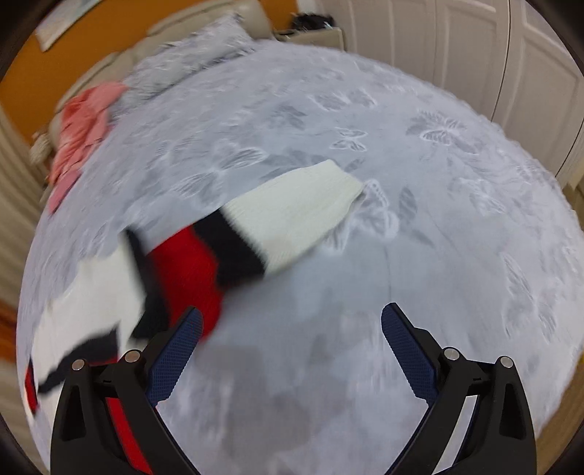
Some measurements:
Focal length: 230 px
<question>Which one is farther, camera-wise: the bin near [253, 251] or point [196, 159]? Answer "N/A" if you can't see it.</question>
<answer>N/A</answer>
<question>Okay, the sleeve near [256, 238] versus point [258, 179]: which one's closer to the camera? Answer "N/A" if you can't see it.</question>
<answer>the sleeve near [256, 238]</answer>
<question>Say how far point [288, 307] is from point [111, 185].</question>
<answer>64.5 cm</answer>
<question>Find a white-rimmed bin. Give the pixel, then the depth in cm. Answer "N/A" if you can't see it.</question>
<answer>N/A</answer>
